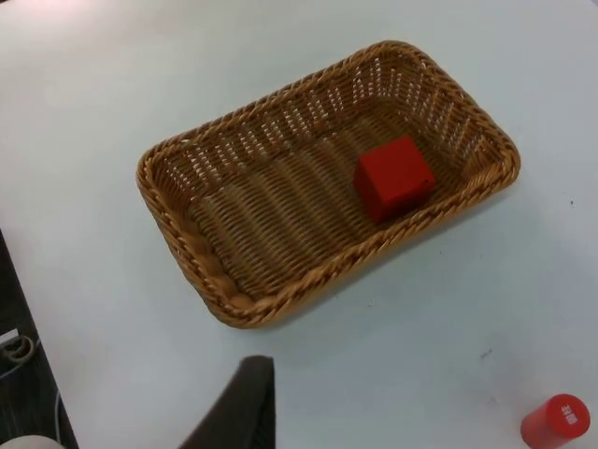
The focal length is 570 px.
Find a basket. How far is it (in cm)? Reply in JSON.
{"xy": [188, 238], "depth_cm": 46.6}
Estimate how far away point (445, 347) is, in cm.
47.2
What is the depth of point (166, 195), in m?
0.50
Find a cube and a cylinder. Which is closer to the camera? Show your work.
Cube: at (394, 176), depth ~ 48.1 cm
Cylinder: at (556, 420), depth ~ 38.2 cm
Comparison: 38.2 < 48.1
Closer to the camera: cylinder
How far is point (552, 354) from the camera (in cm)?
46.8
